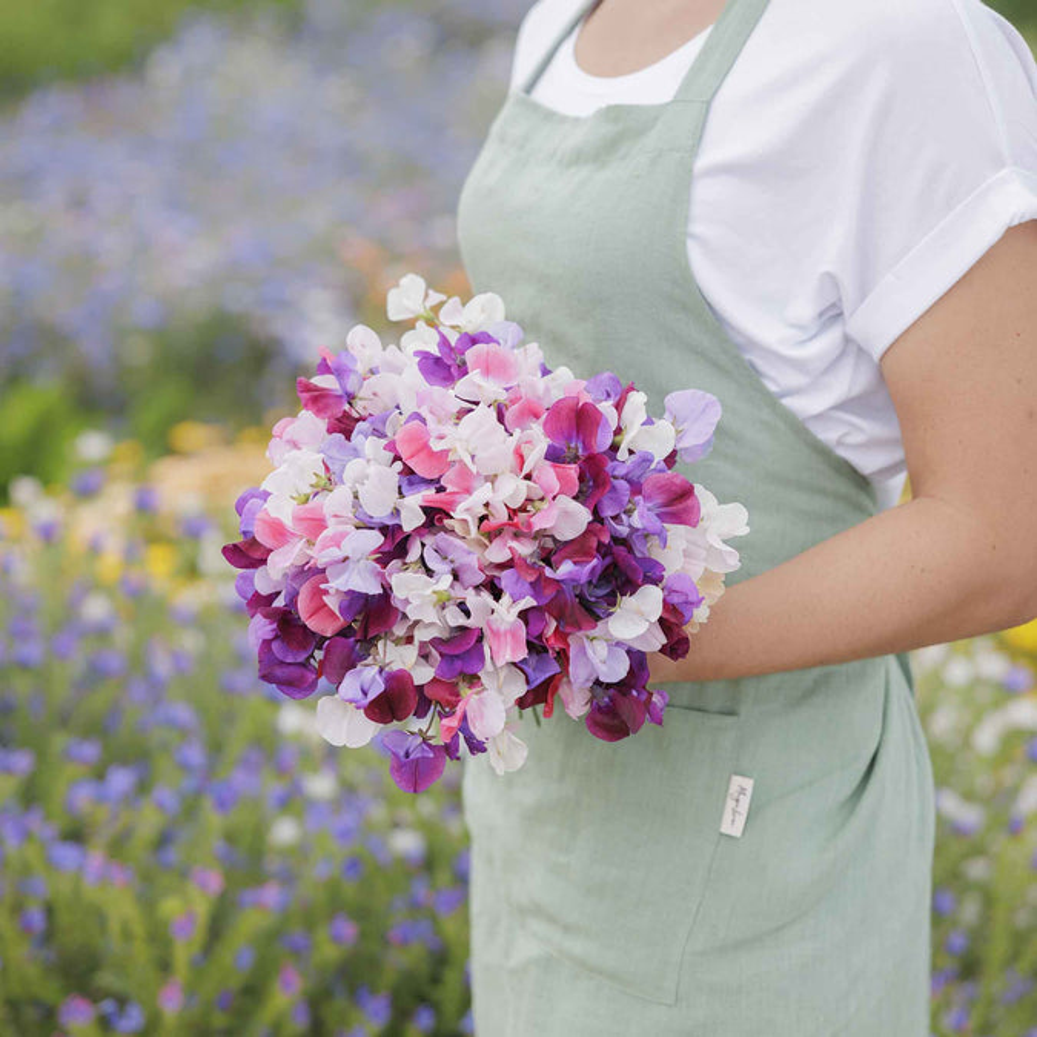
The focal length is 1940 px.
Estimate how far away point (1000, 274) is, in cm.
99.9
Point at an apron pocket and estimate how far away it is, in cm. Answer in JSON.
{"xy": [616, 841], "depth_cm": 115.3}
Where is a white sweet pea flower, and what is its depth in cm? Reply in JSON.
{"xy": [721, 529], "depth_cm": 96.8}
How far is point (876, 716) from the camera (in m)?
1.198
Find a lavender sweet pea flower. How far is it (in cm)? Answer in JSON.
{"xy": [693, 421], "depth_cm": 98.2}
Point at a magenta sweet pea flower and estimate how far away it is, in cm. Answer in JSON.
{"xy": [576, 426], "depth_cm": 94.3}
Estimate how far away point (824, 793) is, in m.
1.147
